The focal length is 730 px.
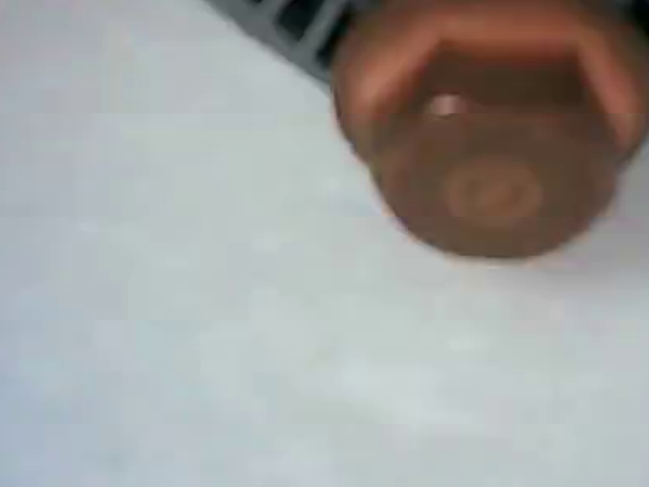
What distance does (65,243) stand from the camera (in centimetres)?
13.8

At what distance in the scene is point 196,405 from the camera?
0.516 feet

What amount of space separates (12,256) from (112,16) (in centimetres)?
4.9

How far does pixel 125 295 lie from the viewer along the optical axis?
144 millimetres

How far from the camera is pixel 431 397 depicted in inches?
6.49

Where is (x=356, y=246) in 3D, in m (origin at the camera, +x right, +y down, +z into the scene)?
(0.007, 0.001, 0.147)

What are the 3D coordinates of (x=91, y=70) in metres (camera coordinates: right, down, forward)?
(-0.040, -0.030, 0.126)

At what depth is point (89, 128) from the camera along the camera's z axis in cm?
13.0

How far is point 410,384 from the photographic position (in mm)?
163

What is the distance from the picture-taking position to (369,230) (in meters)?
0.146

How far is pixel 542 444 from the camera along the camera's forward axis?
17.4cm

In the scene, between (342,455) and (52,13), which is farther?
(342,455)

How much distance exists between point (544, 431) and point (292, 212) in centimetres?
8.3

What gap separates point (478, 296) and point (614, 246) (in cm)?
3.0

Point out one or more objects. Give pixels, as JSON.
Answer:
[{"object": "copper bolt", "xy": [491, 123]}]

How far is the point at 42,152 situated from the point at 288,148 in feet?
0.145
